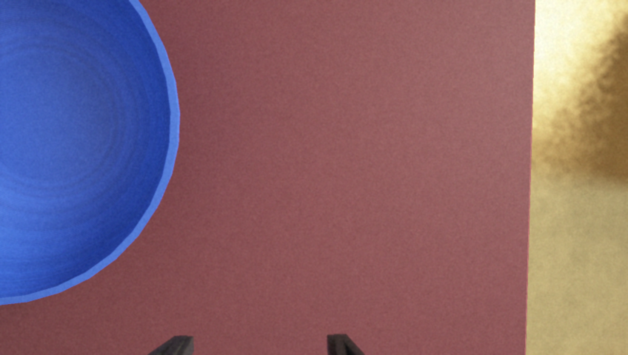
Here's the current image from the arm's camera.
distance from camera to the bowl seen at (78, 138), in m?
0.207 m
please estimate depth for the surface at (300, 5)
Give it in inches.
8.3 in
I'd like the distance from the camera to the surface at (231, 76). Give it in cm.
21.1 cm
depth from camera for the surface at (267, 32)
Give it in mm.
210 mm
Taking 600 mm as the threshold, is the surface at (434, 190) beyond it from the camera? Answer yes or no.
no
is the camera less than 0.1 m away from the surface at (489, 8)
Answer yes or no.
no
